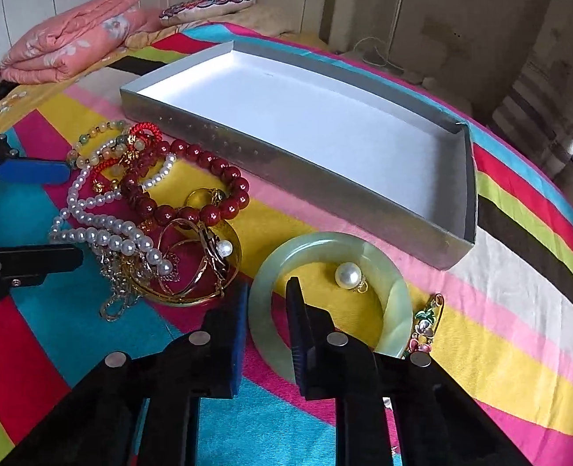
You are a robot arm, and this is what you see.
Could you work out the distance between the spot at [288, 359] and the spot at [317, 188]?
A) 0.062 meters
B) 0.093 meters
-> B) 0.093 meters
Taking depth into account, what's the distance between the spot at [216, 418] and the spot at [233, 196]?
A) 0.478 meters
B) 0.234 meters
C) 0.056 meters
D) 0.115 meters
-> D) 0.115 meters
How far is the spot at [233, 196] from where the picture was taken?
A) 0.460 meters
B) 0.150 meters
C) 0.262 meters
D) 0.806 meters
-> B) 0.150 meters
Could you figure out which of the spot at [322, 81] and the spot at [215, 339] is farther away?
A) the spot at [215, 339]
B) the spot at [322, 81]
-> B) the spot at [322, 81]
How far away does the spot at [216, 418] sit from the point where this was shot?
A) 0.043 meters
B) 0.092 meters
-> B) 0.092 meters
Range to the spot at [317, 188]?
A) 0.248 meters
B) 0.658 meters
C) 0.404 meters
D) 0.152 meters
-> D) 0.152 meters
